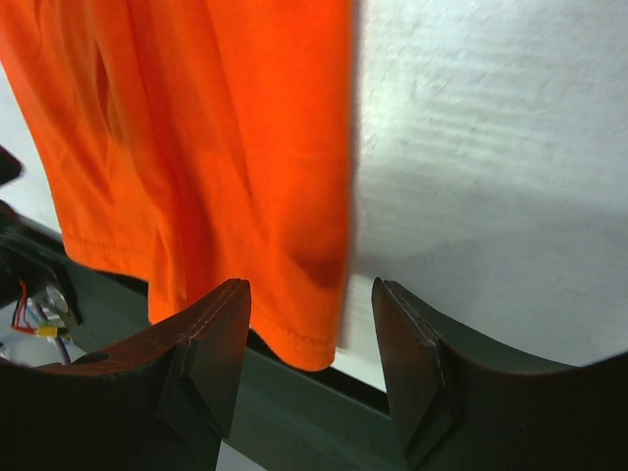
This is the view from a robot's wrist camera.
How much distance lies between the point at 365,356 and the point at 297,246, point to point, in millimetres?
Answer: Estimated: 63mm.
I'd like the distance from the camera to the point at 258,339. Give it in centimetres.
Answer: Around 22cm.
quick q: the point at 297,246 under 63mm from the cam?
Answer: No.
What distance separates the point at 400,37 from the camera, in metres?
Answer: It's roughly 0.11m from the lens.
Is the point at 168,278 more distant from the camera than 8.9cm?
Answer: Yes.
